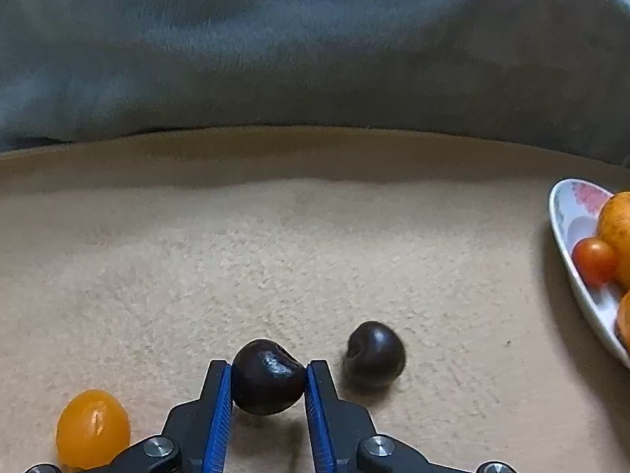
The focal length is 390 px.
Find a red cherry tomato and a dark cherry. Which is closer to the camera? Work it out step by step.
Red cherry tomato: pixel (595, 261), depth ≈ 17.9 cm
Dark cherry: pixel (267, 375), depth ≈ 11.4 cm
Compare the depths: 11.4 < 17.9
Answer: dark cherry
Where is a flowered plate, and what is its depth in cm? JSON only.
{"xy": [570, 223], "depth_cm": 20.6}
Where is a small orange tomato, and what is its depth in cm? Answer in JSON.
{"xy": [92, 430], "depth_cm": 10.4}
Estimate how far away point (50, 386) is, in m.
0.124
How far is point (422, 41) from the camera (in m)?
0.168
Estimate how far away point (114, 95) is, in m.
0.168
